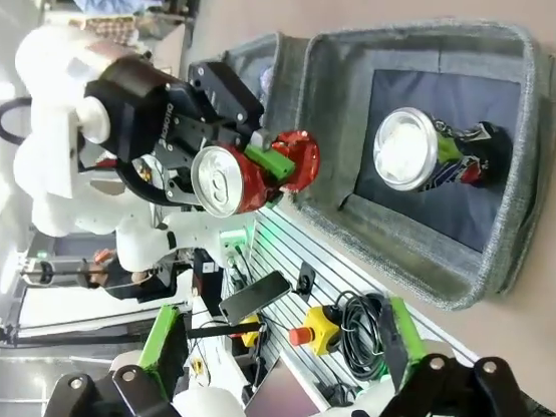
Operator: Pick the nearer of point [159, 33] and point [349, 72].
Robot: point [349, 72]
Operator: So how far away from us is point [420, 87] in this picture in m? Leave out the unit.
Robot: 0.362
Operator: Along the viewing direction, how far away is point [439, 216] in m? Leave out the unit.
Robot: 0.348
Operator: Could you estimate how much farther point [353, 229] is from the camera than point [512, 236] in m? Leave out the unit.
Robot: 0.170
